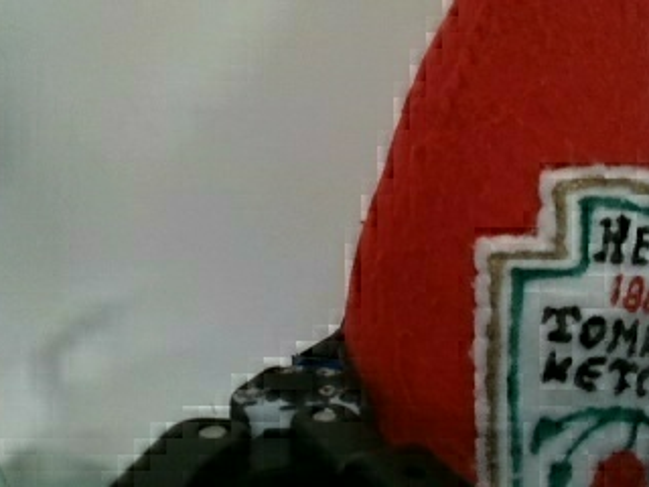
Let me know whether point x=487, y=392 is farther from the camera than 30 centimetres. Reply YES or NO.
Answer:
NO.
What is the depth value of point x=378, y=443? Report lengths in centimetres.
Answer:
Approximately 10.0 centimetres.
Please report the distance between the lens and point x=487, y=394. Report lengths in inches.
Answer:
Around 5.6 inches.
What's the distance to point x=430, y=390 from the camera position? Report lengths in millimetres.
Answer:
Approximately 148 millimetres.
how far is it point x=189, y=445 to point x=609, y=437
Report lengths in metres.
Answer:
Straight line: 0.096 metres.
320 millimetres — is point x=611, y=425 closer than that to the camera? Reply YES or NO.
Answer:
YES.
